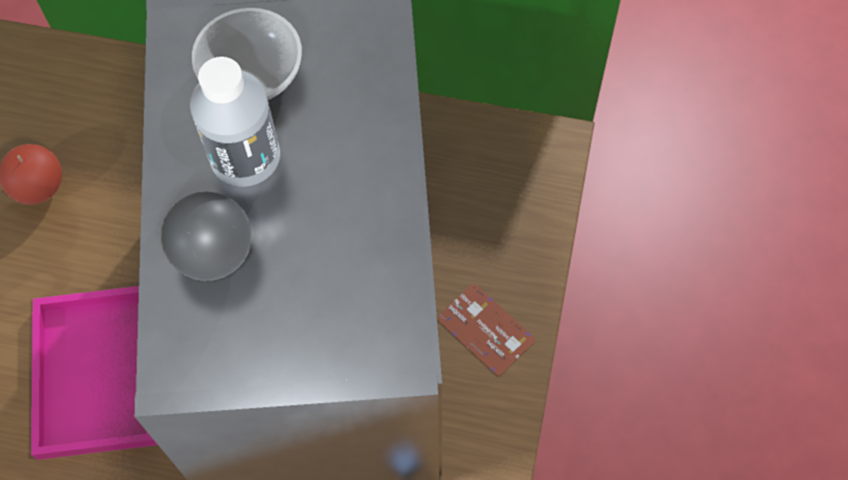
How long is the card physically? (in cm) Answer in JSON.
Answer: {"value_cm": 8.6}
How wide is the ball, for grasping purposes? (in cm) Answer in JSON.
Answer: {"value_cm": 6.4}
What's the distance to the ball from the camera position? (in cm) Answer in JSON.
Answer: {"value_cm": 85.6}
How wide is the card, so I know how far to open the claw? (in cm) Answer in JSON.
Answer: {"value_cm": 5.3}
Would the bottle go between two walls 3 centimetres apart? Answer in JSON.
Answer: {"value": false}
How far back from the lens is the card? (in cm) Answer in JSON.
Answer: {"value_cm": 119.0}
